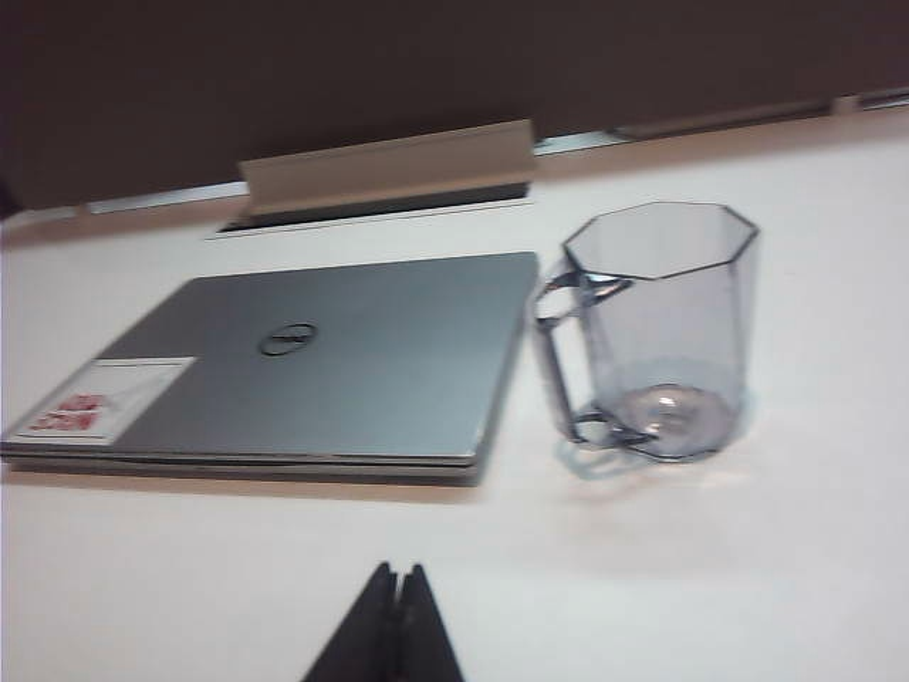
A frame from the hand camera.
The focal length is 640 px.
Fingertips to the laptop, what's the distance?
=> about 34.3 cm
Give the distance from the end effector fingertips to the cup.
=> about 20.4 cm
